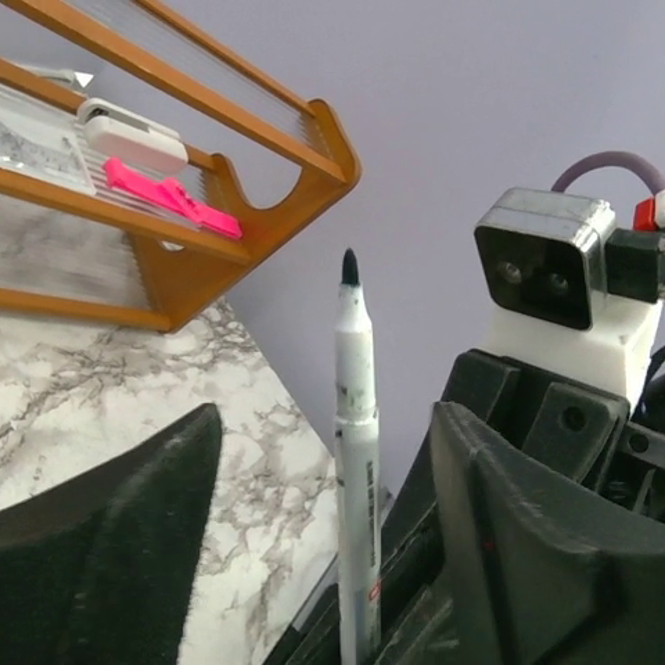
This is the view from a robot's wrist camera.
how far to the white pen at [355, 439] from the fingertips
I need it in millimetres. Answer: Distance is 28 mm.
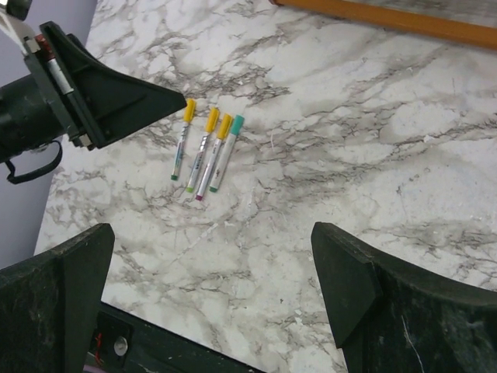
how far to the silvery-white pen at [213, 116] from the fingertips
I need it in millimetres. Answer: Distance is 411 mm.
